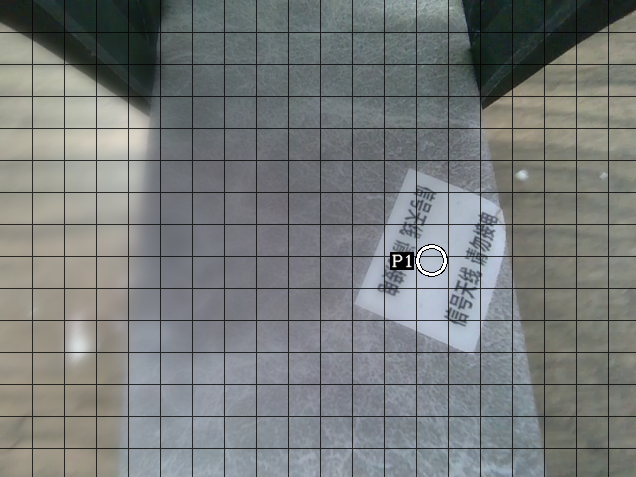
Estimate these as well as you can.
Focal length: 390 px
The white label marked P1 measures 0.8in across.
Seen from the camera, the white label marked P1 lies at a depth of 2.5in.
